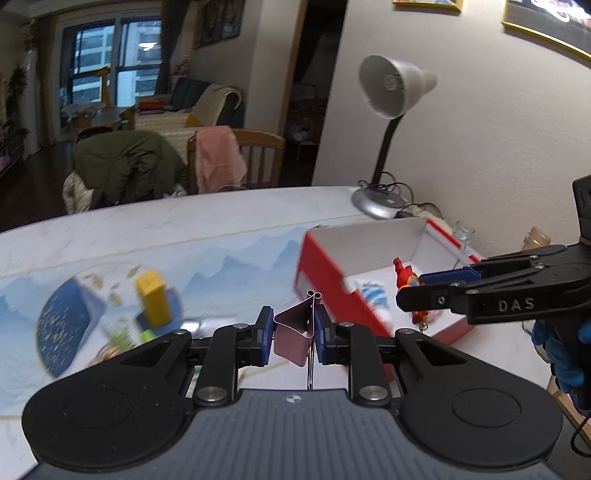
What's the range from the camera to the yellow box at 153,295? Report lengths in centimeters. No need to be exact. 31
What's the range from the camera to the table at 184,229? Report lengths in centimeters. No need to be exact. 54
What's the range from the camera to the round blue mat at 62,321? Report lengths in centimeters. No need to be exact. 30
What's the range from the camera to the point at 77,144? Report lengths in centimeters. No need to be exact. 89
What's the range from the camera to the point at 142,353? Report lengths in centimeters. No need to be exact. 8
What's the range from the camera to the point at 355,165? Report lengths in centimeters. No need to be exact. 114
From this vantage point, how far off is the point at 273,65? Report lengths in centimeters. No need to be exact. 185
